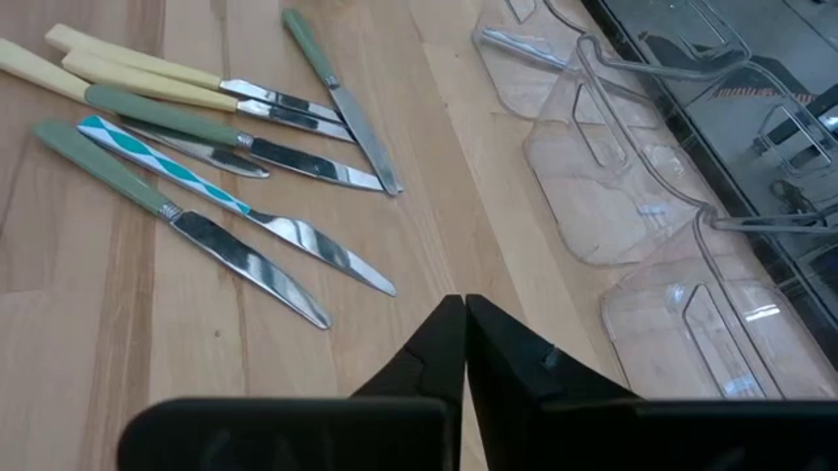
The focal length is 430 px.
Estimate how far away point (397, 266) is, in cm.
29.6
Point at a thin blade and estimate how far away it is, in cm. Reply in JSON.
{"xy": [202, 230], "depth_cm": 26.0}
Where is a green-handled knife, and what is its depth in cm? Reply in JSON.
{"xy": [56, 132], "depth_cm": 25.7}
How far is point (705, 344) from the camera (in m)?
0.25
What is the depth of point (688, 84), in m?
0.50
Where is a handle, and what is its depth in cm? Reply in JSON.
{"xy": [66, 38], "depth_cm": 29.2}
